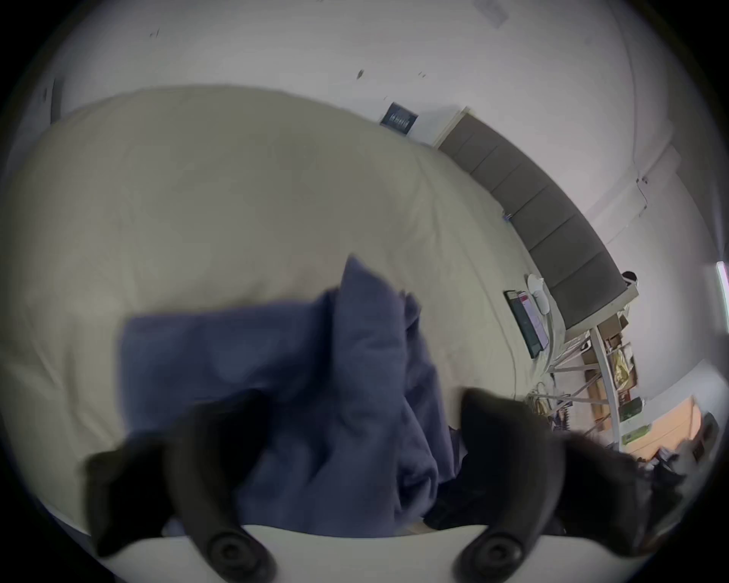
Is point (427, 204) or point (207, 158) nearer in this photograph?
point (207, 158)

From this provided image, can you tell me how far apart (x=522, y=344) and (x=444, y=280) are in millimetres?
239

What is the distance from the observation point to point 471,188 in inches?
30.51

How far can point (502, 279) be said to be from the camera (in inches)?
18.19

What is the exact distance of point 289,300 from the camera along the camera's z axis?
0.185 meters

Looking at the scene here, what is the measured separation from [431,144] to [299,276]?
131.0cm

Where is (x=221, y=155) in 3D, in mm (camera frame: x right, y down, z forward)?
(-205, -197, 222)

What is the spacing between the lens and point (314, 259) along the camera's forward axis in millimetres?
221

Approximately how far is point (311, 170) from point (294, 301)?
0.231 m

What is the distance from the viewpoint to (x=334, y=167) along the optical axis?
338mm

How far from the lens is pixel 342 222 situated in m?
0.272

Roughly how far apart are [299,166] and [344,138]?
24.7 centimetres

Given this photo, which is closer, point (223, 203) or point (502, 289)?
point (223, 203)

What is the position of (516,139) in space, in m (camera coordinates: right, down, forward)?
(0.969, -0.977, 0.913)

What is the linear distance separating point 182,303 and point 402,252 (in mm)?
274

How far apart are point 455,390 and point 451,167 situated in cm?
98.0

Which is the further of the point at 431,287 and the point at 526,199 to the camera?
the point at 526,199

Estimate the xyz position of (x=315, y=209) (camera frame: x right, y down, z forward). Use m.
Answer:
(-0.063, -0.106, 0.259)

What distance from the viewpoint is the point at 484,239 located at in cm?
53.5

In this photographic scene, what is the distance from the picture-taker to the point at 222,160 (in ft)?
0.718

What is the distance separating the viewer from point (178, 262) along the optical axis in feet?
0.469

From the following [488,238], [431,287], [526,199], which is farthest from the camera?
[526,199]

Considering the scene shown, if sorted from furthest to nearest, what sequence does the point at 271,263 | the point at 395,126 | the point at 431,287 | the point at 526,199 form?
the point at 395,126
the point at 526,199
the point at 431,287
the point at 271,263
